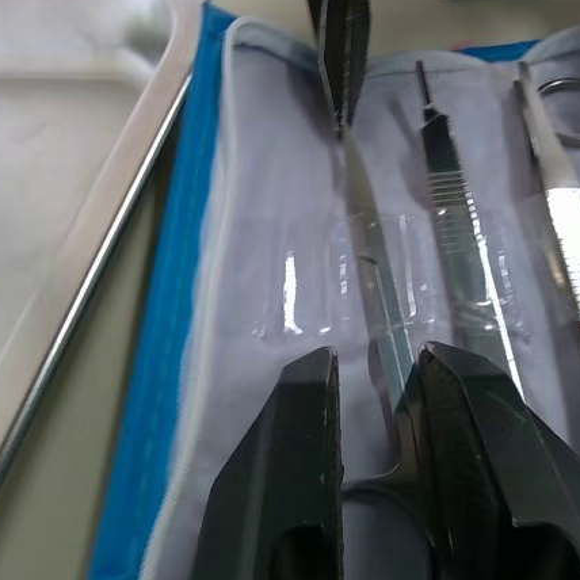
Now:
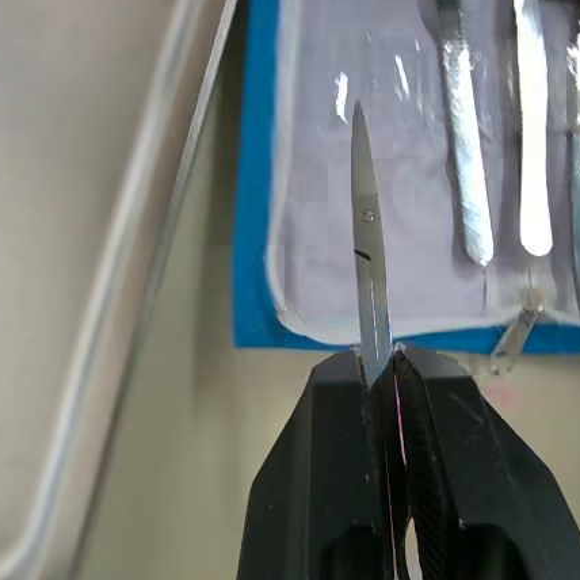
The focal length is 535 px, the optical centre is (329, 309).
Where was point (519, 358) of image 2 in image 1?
out of view
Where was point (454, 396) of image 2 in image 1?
on the gripper
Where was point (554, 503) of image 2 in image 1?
on the gripper
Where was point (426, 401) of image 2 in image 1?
on the gripper
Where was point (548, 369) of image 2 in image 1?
out of view
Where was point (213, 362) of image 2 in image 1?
out of view
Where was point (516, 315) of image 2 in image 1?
out of view
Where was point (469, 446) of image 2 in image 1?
on the gripper
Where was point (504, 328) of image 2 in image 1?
out of view
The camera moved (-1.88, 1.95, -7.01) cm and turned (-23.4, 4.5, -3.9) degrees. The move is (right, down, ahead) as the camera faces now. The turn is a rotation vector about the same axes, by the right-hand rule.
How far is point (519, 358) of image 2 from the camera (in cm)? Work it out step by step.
Same point in image 1: out of view, so can't triangulate
Depth by eye ≈ 17.5 cm
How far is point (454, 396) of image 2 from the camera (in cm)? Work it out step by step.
Same point in image 1: it moves with the camera, so can't triangulate
Depth by eye ≈ 7.5 cm
